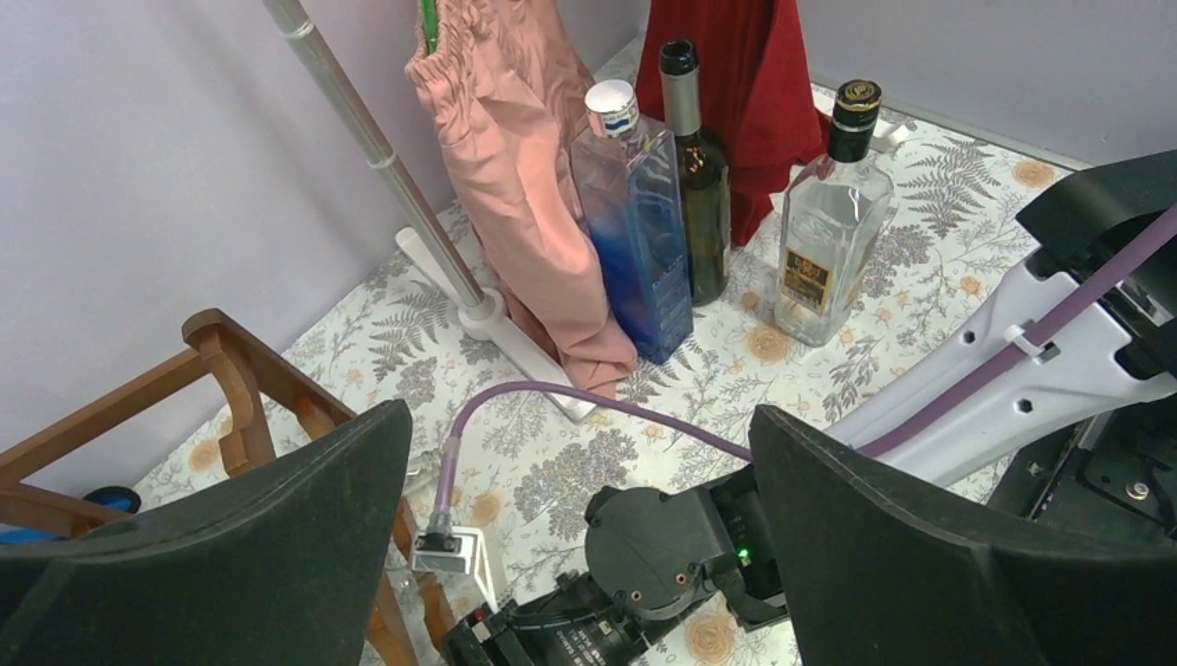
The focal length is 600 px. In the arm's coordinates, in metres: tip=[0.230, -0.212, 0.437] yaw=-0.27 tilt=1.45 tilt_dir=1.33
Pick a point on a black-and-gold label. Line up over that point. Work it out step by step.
Black-and-gold label: at (802, 276)
Spot straight below the gripper: (649, 558)
Error right in the image: about 0.133 m
Error up in the image: about 0.271 m
Image right, in the arm's axes = (cos(yaw), sin(yaw)) = (cos(-0.27), sin(-0.27)) = (0.964, -0.267)
Image up, in the arm's axes = (-sin(yaw), cos(yaw)) = (0.267, 0.964)
Move = error right * image right + error up * image up = 0.133 * (0.964, -0.267) + 0.271 * (0.267, 0.964) = (0.201, 0.226) m
New position = tip + move = (0.230, -0.212) + (0.201, 0.226) = (0.431, 0.014) m
Length of the move = sqrt(0.201^2 + 0.226^2) = 0.302 m
Lined up before the move (within 0.02 m)? 0.302 >= 0.02, so no
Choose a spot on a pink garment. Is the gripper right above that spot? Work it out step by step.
Pink garment: at (504, 79)
Spot straight below the gripper: (649, 558)
Error right in the image: about -0.087 m
Error up in the image: about 0.333 m
Image right, in the arm's axes = (cos(yaw), sin(yaw)) = (cos(-0.27), sin(-0.27)) = (0.964, -0.267)
Image up, in the arm's axes = (-sin(yaw), cos(yaw)) = (0.267, 0.964)
Move = error right * image right + error up * image up = -0.087 * (0.964, -0.267) + 0.333 * (0.267, 0.964) = (0.005, 0.344) m
New position = tip + move = (0.230, -0.212) + (0.005, 0.344) = (0.235, 0.132) m
Length of the move = sqrt(0.005^2 + 0.344^2) = 0.344 m
Lined up (within 0.02 m)? 0.344 >= 0.02, so no
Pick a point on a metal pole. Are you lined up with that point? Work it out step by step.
Metal pole: at (312, 40)
Spot straight below the gripper: (649, 558)
Error right in the image: about -0.202 m
Error up in the image: about 0.320 m
Image right, in the arm's axes = (cos(yaw), sin(yaw)) = (cos(-0.27), sin(-0.27)) = (0.964, -0.267)
Image up, in the arm's axes = (-sin(yaw), cos(yaw)) = (0.267, 0.964)
Move = error right * image right + error up * image up = -0.202 * (0.964, -0.267) + 0.320 * (0.267, 0.964) = (-0.109, 0.362) m
New position = tip + move = (0.230, -0.212) + (-0.109, 0.362) = (0.121, 0.150) m
Length of the move = sqrt((-0.109)^2 + 0.362^2) = 0.378 m
Lined up (within 0.02 m)? 0.378 >= 0.02, so no
